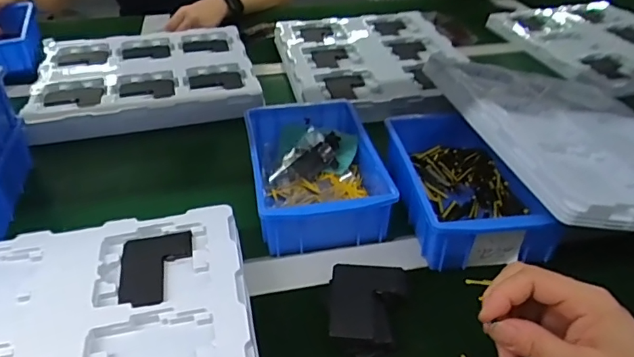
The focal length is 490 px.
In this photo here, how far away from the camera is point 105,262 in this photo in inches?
16.64

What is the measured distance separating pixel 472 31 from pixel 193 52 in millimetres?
635

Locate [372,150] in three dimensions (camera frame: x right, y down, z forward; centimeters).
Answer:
(6.1, -3.1, 53.6)

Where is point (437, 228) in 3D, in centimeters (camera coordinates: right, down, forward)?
(10.6, 4.4, 42.8)

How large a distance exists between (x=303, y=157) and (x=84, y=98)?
36.0cm

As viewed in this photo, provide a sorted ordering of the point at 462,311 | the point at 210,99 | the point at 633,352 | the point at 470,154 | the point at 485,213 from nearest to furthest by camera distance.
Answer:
1. the point at 633,352
2. the point at 462,311
3. the point at 485,213
4. the point at 470,154
5. the point at 210,99

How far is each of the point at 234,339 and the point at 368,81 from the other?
52.0 centimetres

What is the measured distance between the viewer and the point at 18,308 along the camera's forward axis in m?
0.385

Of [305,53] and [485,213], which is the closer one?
[485,213]

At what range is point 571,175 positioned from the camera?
0.576m

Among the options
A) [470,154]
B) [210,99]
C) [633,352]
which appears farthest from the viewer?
[210,99]

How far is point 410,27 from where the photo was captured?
97.8 centimetres

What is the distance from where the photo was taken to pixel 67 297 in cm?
38.9

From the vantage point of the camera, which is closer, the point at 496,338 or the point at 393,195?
the point at 496,338

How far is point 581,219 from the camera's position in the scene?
411 mm

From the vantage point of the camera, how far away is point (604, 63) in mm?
884

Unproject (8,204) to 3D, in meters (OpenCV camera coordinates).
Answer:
(-0.326, 0.027, 0.515)

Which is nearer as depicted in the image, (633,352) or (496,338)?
(633,352)

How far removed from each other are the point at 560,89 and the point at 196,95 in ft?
1.873

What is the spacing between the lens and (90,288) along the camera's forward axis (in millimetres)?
397

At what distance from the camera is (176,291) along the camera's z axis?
40.4 cm

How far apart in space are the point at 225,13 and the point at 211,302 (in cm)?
76.3

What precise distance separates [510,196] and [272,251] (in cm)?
27.3
